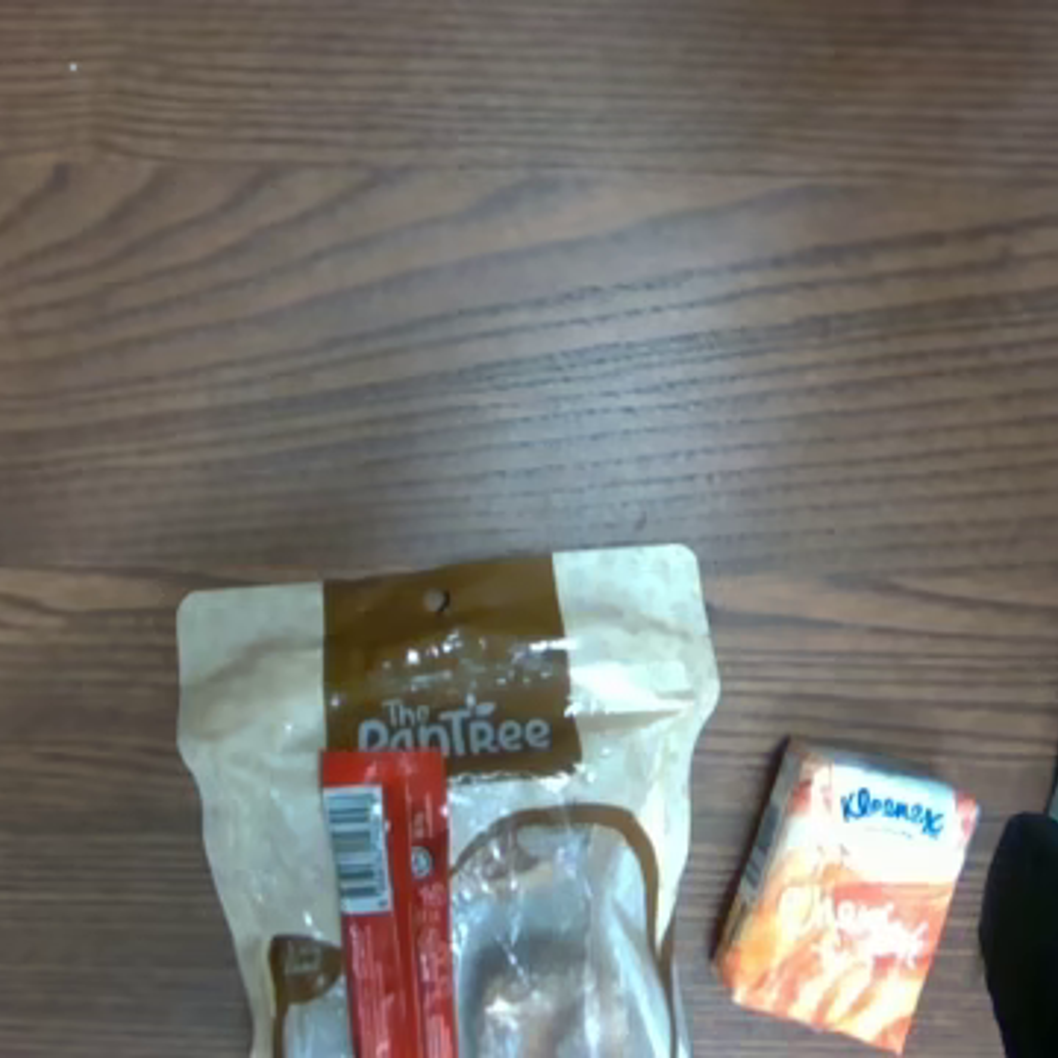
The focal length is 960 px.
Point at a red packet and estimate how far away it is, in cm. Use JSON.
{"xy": [383, 789], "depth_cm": 25.3}
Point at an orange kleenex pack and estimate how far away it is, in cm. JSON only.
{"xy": [865, 827], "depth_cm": 26.4}
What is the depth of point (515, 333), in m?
0.288
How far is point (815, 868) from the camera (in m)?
0.264
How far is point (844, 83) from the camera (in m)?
0.290
